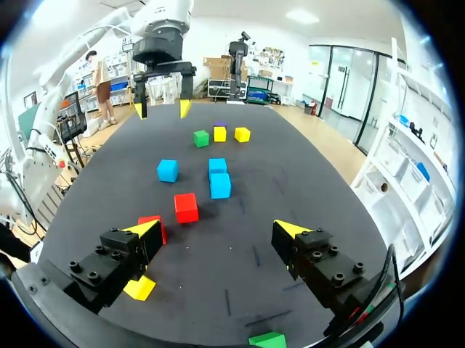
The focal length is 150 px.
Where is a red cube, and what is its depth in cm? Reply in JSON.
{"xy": [186, 207], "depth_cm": 19.6}
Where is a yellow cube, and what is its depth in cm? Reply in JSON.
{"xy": [139, 288], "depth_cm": 10.2}
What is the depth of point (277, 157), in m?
0.363
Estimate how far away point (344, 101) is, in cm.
276.6
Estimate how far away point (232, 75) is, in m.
2.224
